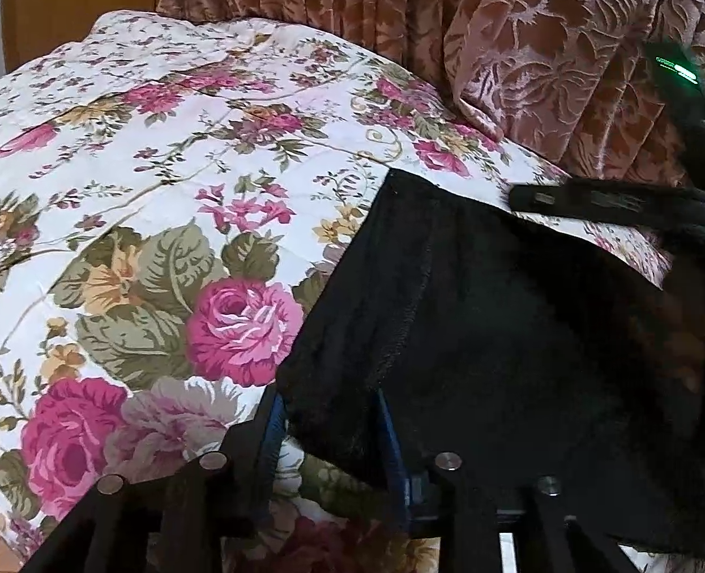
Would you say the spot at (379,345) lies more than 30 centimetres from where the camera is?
no
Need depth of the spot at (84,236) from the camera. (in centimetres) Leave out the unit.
13.8
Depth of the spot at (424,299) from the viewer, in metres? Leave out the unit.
0.170
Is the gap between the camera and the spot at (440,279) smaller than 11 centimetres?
no
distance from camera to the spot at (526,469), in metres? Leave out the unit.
0.127
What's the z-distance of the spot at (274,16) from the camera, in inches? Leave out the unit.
16.6
